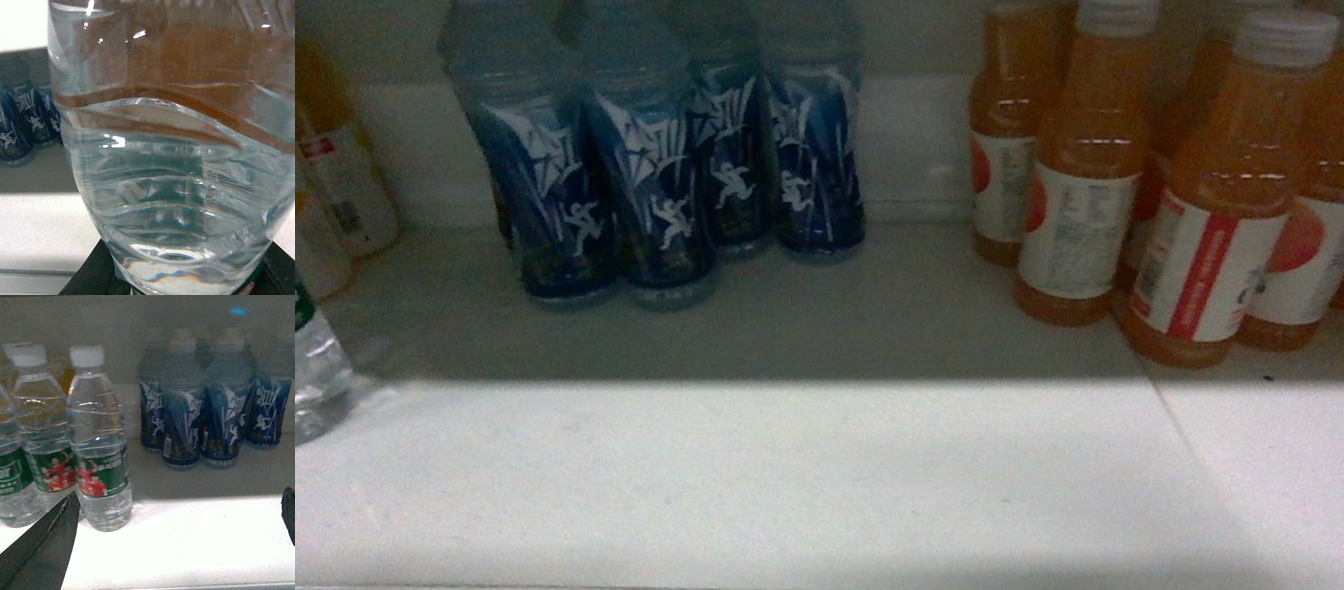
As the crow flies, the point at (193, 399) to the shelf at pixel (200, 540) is 8.0 inches.
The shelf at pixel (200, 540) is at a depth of 12.0 inches.
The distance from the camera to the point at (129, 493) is 12.6 inches.
